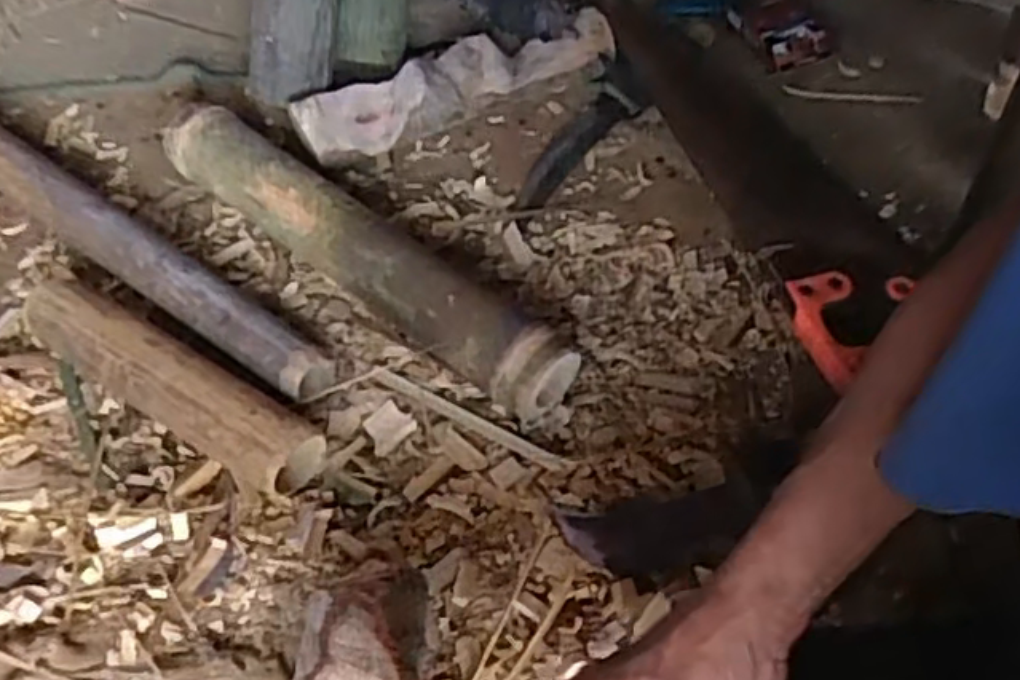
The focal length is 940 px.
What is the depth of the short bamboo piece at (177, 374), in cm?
69.7
